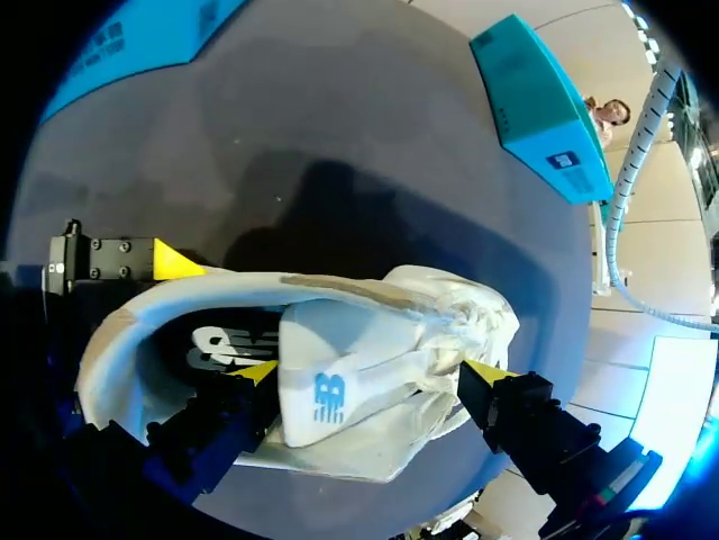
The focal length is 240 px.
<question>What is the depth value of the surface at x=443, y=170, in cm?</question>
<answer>22.3 cm</answer>
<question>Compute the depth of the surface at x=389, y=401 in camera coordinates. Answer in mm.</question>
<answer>99 mm</answer>
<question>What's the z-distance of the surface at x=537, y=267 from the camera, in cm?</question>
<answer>32.3 cm</answer>
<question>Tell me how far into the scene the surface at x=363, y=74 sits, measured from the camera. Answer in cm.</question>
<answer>17.9 cm</answer>
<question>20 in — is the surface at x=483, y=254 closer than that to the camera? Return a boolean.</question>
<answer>true</answer>
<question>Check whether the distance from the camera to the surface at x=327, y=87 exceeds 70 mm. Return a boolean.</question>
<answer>true</answer>
